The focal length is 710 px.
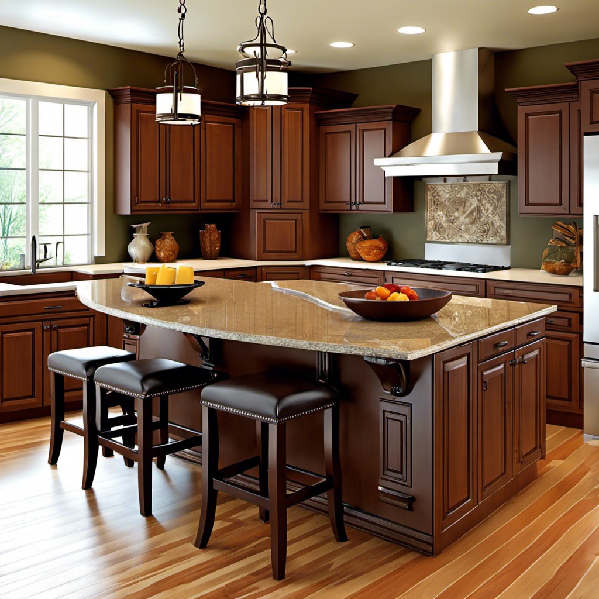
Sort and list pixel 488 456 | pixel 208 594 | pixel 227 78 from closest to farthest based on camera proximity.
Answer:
pixel 208 594, pixel 488 456, pixel 227 78

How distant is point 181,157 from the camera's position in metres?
6.18

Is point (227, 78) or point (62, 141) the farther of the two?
point (227, 78)

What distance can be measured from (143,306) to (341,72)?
4212mm

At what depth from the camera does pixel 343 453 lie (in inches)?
125

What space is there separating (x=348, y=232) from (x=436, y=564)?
4457 millimetres

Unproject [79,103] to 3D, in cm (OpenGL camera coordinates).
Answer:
(-181, 161, -586)

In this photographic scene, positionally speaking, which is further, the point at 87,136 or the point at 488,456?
the point at 87,136

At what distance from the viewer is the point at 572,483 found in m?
3.76

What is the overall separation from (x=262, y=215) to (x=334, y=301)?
2.94m

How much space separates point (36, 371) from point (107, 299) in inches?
59.0

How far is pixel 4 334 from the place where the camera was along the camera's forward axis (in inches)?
186

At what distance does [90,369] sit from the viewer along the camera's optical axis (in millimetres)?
3641

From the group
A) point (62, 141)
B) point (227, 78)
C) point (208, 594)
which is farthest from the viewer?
point (227, 78)

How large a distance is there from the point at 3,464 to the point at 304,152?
3749mm

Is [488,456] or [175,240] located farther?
[175,240]

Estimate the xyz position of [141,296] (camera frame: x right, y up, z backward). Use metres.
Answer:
(-0.86, 0.01, -3.87)

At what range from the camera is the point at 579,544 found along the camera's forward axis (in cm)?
305

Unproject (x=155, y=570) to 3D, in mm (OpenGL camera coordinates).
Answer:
(-567, -1064, -2795)

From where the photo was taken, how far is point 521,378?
3.52 metres

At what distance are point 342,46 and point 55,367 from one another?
3.53 metres

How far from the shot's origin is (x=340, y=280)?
20.6 ft

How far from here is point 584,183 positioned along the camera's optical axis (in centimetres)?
453
